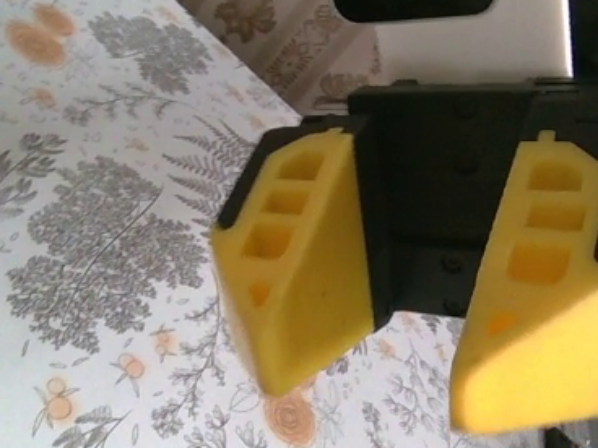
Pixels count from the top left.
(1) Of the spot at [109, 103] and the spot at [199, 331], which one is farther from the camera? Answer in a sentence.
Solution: In terms of distance to the camera, between the spot at [199, 331] and the spot at [109, 103] the larger belongs to the spot at [109, 103].
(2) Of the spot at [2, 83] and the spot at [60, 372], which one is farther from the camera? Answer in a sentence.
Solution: In terms of distance to the camera, between the spot at [60, 372] and the spot at [2, 83] the larger belongs to the spot at [2, 83].
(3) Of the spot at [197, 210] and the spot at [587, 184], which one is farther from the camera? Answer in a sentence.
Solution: In terms of distance to the camera, between the spot at [587, 184] and the spot at [197, 210] the larger belongs to the spot at [197, 210].
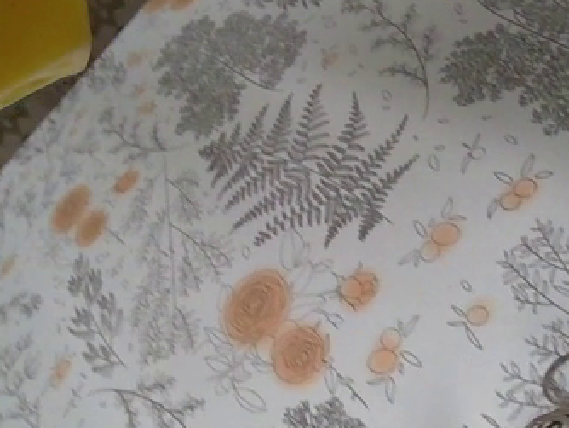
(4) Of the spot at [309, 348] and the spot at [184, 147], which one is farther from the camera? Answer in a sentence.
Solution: In terms of distance to the camera, between the spot at [184, 147] and the spot at [309, 348] the larger belongs to the spot at [184, 147].
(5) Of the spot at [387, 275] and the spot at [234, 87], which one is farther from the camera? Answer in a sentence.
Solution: In terms of distance to the camera, between the spot at [234, 87] and the spot at [387, 275] the larger belongs to the spot at [234, 87].
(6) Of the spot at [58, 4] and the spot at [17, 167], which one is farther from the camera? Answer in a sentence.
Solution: In terms of distance to the camera, between the spot at [17, 167] and the spot at [58, 4] the larger belongs to the spot at [17, 167].
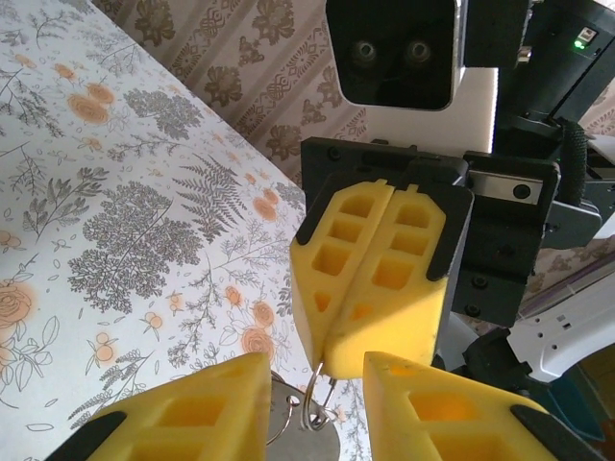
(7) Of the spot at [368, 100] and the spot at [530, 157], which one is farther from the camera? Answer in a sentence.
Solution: In terms of distance to the camera, between the spot at [530, 157] and the spot at [368, 100] the larger belongs to the spot at [530, 157].
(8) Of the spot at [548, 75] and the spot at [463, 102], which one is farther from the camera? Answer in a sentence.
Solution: In terms of distance to the camera, between the spot at [463, 102] and the spot at [548, 75] the larger belongs to the spot at [548, 75].
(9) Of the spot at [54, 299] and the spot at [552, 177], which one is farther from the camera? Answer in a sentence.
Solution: In terms of distance to the camera, between the spot at [552, 177] and the spot at [54, 299] the larger belongs to the spot at [54, 299].
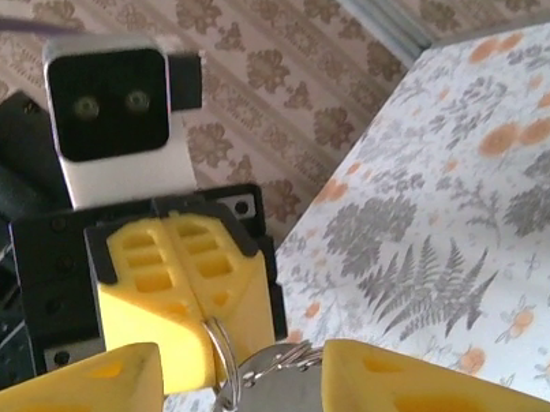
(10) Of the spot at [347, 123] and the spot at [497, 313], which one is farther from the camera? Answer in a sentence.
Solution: In terms of distance to the camera, between the spot at [497, 313] and the spot at [347, 123] the larger belongs to the spot at [347, 123].
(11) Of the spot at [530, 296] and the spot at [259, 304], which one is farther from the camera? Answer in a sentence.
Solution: In terms of distance to the camera, between the spot at [259, 304] and the spot at [530, 296] the larger belongs to the spot at [530, 296].
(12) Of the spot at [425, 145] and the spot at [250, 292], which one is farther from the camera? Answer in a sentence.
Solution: In terms of distance to the camera, between the spot at [250, 292] and the spot at [425, 145] the larger belongs to the spot at [425, 145].
